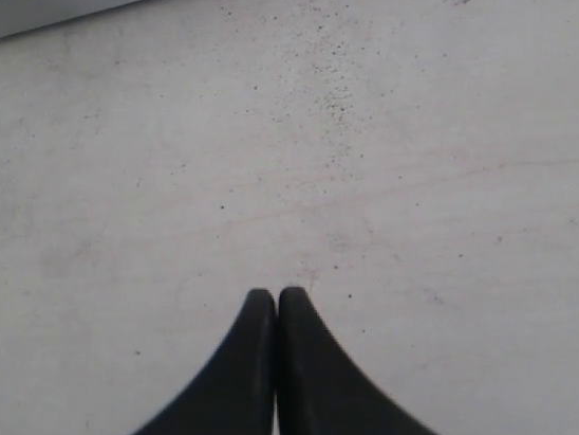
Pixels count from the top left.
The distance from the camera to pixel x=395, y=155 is 20.9cm.
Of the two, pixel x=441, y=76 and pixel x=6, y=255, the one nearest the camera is pixel x=441, y=76.
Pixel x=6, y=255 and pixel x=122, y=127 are 8.5cm apart.
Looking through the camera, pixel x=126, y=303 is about 23.5cm away.
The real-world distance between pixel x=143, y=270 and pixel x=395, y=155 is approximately 12.1cm.
